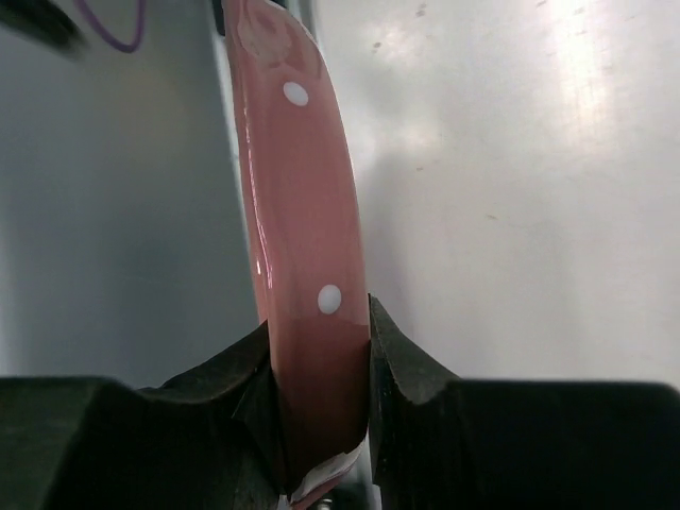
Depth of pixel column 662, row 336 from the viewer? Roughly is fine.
I'd estimate 11 in.
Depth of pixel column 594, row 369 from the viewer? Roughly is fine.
I'd estimate 11 in.
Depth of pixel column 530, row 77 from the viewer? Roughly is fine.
I'd estimate 12 in.
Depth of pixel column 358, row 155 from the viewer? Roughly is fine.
I'd estimate 14 in.
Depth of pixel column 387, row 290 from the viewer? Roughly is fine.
I'd estimate 14 in.
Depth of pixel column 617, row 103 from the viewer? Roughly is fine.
I'd estimate 11 in.
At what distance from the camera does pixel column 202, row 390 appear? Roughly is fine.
Roughly 3 in from the viewpoint.
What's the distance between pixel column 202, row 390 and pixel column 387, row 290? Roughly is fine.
Around 11 in, point to point.
